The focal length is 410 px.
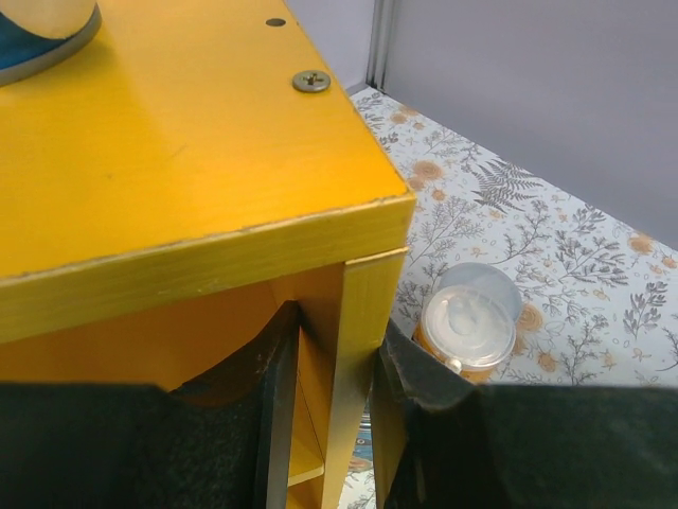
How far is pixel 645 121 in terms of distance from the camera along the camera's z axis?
0.54 m

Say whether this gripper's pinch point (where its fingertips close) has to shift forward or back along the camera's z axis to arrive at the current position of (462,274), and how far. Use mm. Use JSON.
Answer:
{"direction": "forward", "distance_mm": 235}

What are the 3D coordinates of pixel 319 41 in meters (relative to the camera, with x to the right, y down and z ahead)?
(-0.035, -0.357, 0.670)

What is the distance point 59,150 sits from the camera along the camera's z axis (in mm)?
68

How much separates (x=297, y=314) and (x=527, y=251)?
0.47 m

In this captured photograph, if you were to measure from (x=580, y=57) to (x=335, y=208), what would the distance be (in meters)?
0.65

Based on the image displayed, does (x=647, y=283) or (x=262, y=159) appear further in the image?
(x=647, y=283)

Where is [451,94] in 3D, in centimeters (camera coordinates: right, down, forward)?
(19.6, -29.2, 72.5)

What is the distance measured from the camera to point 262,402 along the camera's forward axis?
70 mm

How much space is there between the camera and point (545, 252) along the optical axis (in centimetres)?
52.6

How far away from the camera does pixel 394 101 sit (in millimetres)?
745

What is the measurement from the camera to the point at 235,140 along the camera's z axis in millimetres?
72

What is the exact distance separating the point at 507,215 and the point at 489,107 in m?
0.23

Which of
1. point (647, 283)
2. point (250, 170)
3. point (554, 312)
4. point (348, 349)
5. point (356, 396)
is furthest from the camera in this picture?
point (647, 283)

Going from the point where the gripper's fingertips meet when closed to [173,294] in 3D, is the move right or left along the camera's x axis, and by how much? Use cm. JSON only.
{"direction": "left", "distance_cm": 2.2}

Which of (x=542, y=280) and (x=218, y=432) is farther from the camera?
(x=542, y=280)

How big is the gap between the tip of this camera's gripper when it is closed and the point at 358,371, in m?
0.04

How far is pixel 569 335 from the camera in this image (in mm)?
448

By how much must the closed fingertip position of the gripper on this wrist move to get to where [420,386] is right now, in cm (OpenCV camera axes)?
(1.8, 0.5, -7.3)

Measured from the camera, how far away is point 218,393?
0.232 ft

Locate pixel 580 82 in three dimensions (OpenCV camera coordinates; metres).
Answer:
(0.335, -0.249, 0.570)

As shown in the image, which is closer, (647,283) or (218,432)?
(218,432)

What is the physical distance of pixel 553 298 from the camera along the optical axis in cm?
48.0

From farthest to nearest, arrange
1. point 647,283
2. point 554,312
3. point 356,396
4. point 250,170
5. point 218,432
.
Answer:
point 647,283 → point 554,312 → point 356,396 → point 250,170 → point 218,432

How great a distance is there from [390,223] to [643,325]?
20.61 inches

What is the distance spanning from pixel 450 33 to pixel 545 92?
182 millimetres

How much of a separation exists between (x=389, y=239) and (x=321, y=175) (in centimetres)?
1.6
